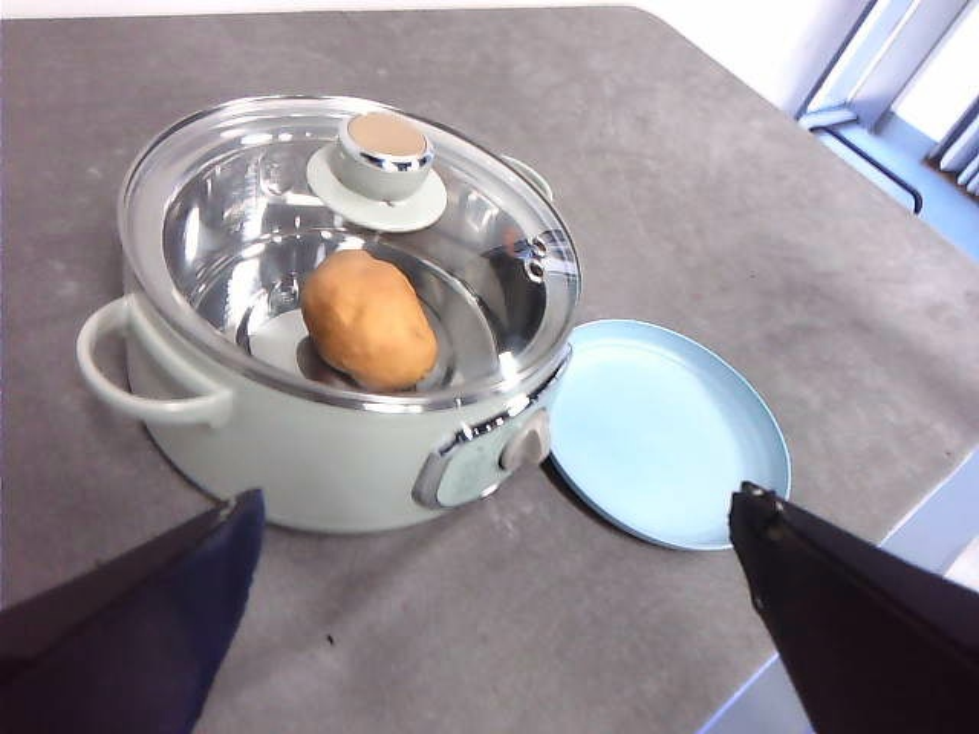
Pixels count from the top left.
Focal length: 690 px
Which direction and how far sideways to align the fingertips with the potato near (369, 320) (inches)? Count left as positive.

2.9

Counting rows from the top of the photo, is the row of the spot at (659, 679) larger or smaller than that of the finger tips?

Larger

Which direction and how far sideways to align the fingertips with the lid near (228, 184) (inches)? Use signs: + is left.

6.1

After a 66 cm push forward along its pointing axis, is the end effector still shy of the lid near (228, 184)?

Nope

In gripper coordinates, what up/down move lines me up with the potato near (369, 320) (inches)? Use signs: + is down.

1.6

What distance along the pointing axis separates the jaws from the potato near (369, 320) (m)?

0.260

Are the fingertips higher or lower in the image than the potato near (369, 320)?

Lower

